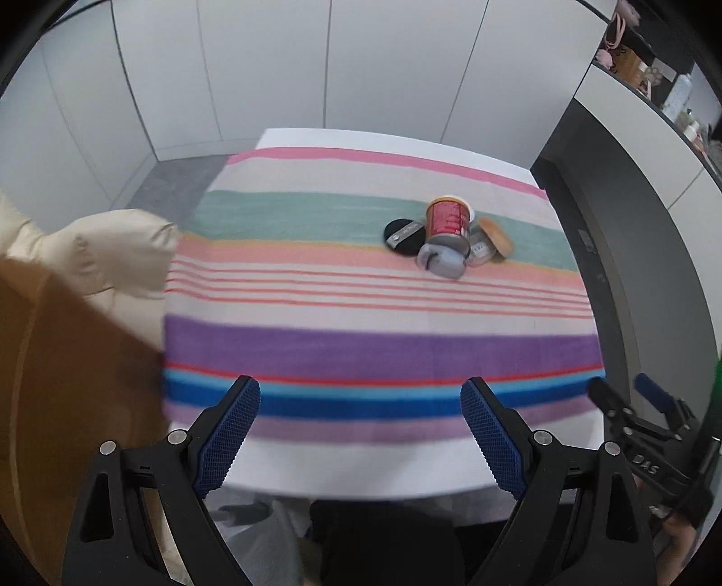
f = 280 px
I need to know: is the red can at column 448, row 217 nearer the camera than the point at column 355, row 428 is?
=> No.
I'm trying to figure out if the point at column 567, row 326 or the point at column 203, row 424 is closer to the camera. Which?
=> The point at column 203, row 424.
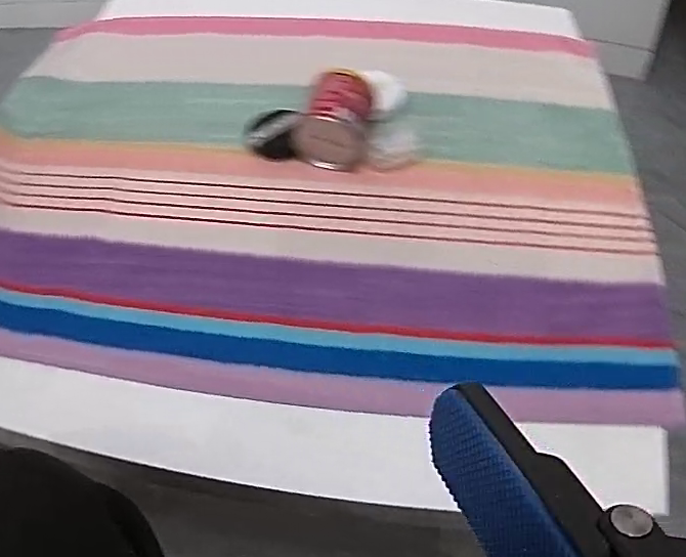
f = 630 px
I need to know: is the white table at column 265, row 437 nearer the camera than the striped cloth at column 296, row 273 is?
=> Yes.
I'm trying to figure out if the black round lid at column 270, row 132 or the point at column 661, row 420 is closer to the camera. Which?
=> The point at column 661, row 420.
